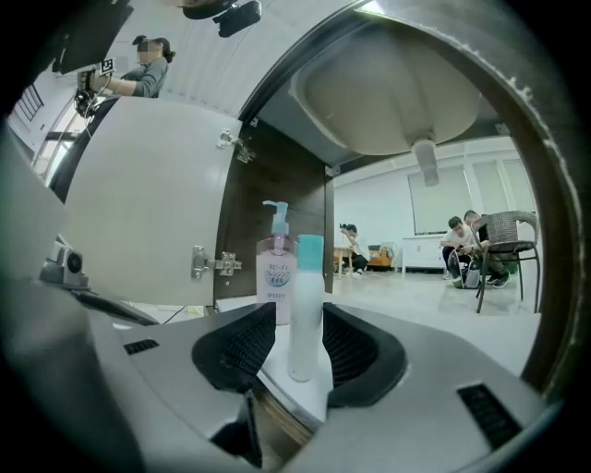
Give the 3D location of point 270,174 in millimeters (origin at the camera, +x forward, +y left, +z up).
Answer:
(381, 78, 181)

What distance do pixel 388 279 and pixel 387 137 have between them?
2.262 metres

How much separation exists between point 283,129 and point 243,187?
0.274m

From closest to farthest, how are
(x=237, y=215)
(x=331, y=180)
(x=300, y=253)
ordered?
(x=300, y=253) < (x=237, y=215) < (x=331, y=180)

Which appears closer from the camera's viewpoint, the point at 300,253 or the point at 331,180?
the point at 300,253

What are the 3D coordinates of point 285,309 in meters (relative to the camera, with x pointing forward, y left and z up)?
(0.193, 0.017, -0.110)

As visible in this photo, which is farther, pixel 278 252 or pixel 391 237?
pixel 391 237

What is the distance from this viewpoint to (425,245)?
2218mm

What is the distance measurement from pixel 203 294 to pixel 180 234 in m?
0.122

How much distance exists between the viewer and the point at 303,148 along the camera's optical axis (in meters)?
0.492

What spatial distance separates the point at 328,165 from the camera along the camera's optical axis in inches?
23.23

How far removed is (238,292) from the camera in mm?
298

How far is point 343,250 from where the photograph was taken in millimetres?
1949

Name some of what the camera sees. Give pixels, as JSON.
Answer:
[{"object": "sink", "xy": [387, 93]}]

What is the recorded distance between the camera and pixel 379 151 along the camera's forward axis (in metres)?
0.313

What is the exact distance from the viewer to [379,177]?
3539 millimetres

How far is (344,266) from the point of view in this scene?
2504 mm

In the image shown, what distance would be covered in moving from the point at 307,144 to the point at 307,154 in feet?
0.133
